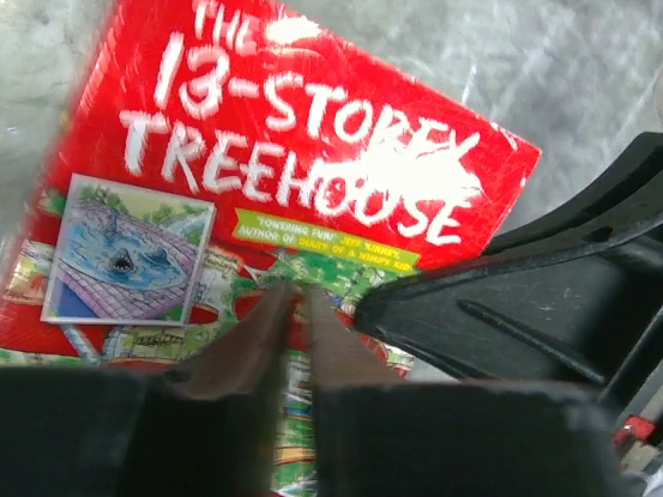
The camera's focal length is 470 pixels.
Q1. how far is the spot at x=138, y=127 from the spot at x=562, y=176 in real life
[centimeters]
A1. 23.9

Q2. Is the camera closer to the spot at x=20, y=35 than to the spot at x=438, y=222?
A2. yep

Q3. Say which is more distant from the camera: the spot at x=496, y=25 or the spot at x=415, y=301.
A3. spot at x=496, y=25

